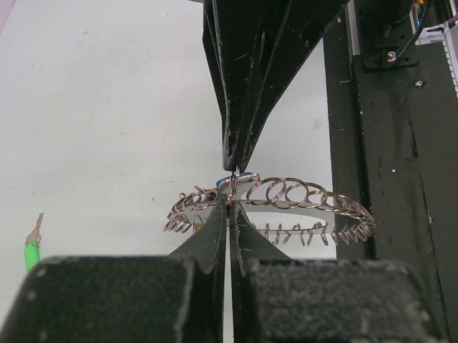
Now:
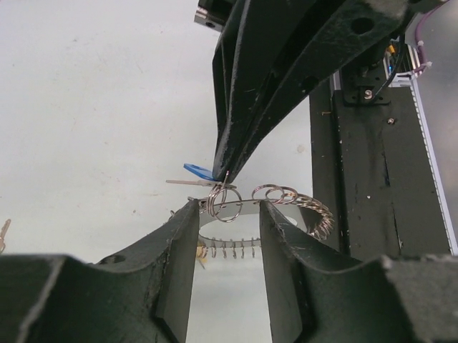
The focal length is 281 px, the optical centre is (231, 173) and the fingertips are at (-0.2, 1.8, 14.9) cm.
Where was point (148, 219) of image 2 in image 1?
[166, 205]
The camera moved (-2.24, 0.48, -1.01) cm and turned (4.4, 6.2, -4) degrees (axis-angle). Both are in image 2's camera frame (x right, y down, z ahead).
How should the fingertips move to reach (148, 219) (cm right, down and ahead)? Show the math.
Match in image 1: (166, 205)
Lens distortion: small
Corrected for the turn = (166, 205) rotated by (-4.4, -6.2, 4) degrees = (129, 223)
Disparity in x = 129 − 148 = -19 px
Pixels from centre = 129 − 231 = -102 px
Depth = (focal length × move right − pixels from centre × move ahead) ÷ disparity = (281 × (-2.24) − (-102) × (-1.01)) ÷ (-19) = (-629.44 − 103.02) ÷ (-19) = -732.46 ÷ (-19) = 38.6 cm
Right of the camera = (x − centre x) × depth ÷ focal length = (148 − 231) × 38.6 ÷ 281 = -11.4 cm
Down from the camera = (y − centre y) × depth ÷ focal length = (219 − 173) × 38.6 ÷ 281 = 6.3 cm
From the fingertips = (right, down, depth) − fingertips = (-11.4, 6.3, 38.6) − (-0.2, 1.8, 14.9) = (-11.2, 4.5, 23.7) cm
Between the fingers? no
